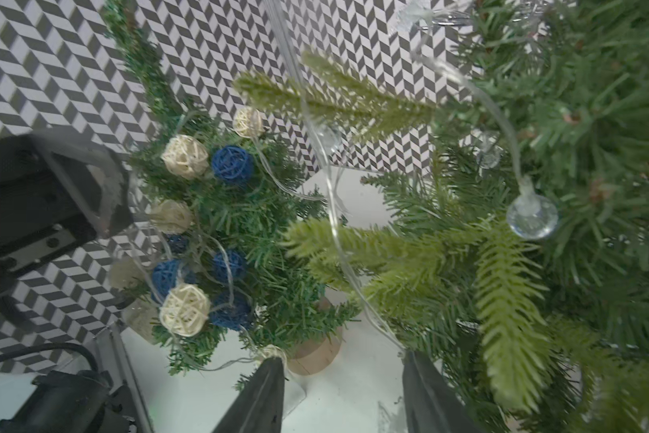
gripper advance to level with the tree at (242, 212) (m) = 0.140
the tree at (242, 212) sideways distance from gripper (m; positive means right) = -0.068
